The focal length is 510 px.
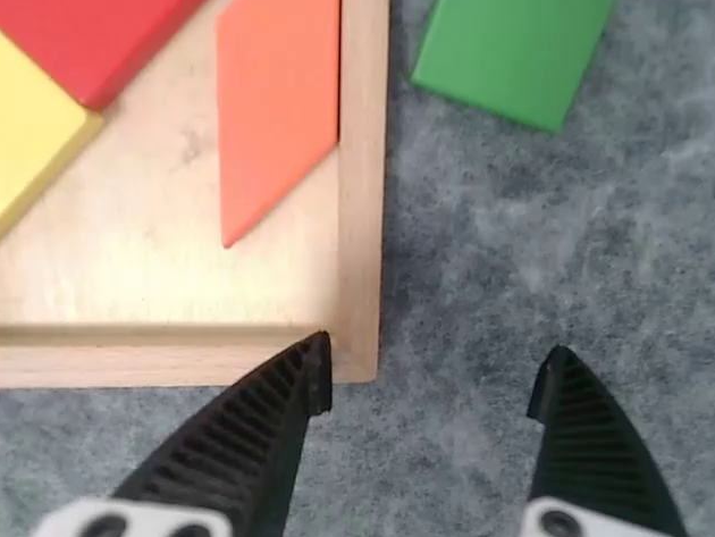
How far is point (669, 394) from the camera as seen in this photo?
0.14m

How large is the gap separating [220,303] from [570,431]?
0.08 meters

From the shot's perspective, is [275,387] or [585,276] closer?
[275,387]

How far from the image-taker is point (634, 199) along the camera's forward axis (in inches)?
4.96

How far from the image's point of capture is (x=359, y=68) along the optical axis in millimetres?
112

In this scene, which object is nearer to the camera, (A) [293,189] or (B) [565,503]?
(B) [565,503]

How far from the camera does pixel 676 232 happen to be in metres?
0.13

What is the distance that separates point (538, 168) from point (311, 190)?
55mm

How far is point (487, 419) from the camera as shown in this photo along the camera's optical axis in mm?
137

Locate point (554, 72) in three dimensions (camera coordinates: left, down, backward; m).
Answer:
(-0.043, -0.043, -0.112)

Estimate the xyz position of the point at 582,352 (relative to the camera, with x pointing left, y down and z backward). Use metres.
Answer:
(-0.059, 0.022, -0.134)

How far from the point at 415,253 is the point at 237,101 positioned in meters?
0.05

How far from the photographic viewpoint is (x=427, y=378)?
13.4 centimetres

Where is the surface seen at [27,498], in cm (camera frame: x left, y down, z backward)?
(8.7, 6.1, -13.7)

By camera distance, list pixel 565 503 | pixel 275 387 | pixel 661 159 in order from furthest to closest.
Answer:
pixel 661 159 > pixel 275 387 > pixel 565 503

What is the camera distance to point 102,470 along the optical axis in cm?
13.6

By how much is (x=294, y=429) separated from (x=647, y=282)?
9.6 cm

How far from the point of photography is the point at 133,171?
0.392 ft

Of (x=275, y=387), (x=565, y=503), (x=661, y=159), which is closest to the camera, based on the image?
(x=565, y=503)

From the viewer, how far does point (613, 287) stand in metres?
0.13

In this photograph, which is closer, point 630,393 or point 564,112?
point 564,112

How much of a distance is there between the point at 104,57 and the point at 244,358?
0.07 metres

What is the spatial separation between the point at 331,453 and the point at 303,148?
0.08 m
